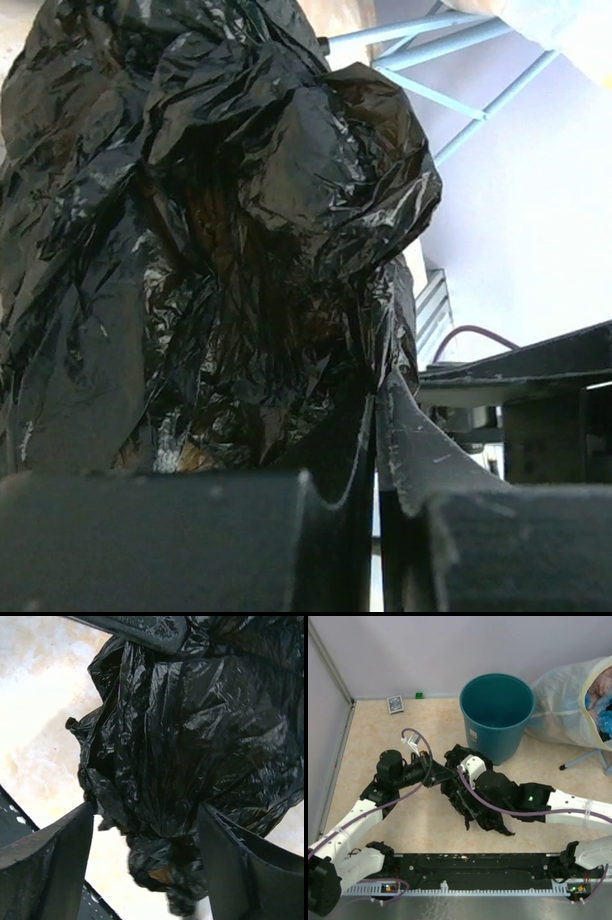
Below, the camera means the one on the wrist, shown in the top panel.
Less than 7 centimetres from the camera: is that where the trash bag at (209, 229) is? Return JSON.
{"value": false}
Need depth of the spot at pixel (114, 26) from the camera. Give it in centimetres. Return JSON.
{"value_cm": 15.3}
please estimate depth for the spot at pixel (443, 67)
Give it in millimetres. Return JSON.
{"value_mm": 698}
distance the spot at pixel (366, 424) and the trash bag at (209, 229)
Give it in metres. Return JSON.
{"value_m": 0.072}
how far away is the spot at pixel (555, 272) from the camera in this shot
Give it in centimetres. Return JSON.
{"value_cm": 74.8}
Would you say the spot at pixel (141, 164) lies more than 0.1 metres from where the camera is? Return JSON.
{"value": true}
